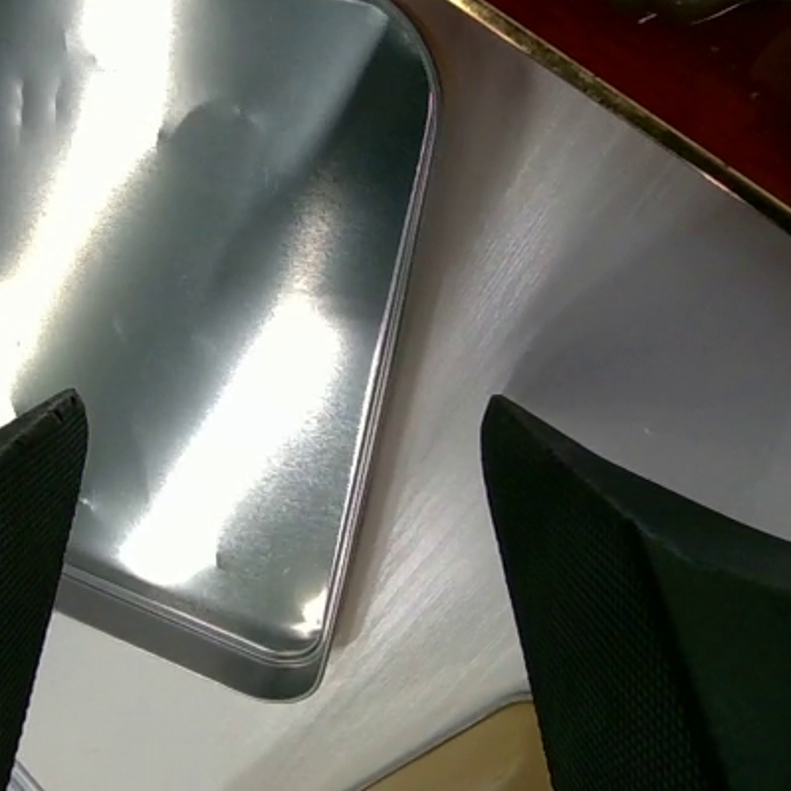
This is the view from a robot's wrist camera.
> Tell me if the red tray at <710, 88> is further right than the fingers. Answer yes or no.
yes
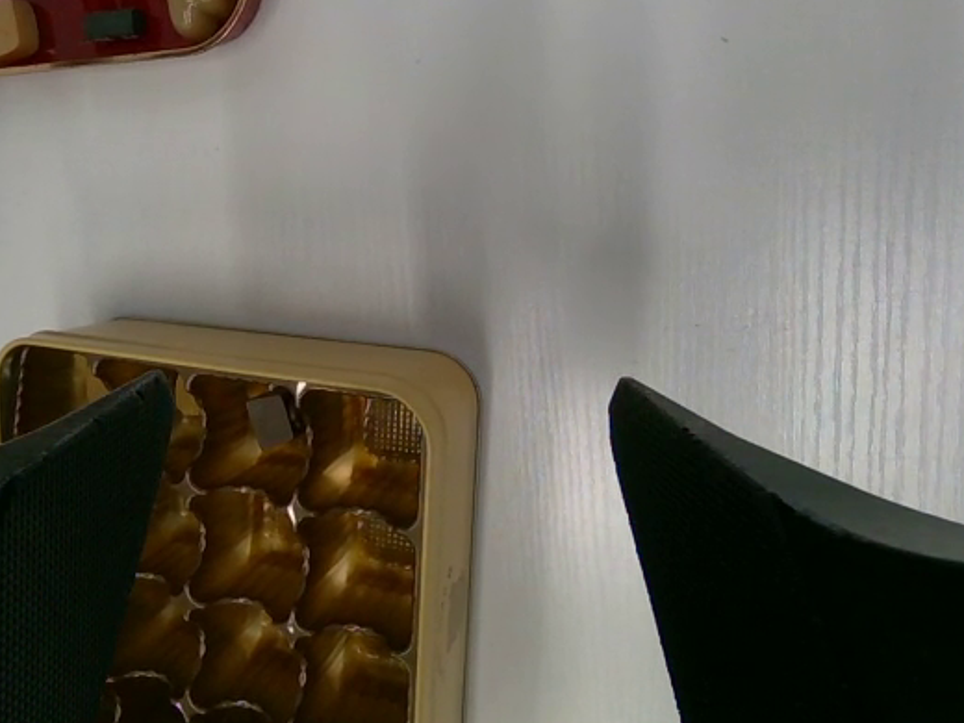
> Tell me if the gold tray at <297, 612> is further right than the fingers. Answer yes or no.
no
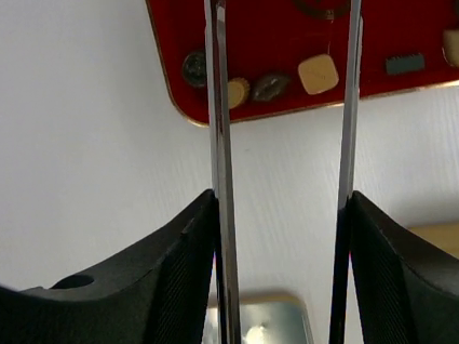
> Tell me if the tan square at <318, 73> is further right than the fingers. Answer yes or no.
yes
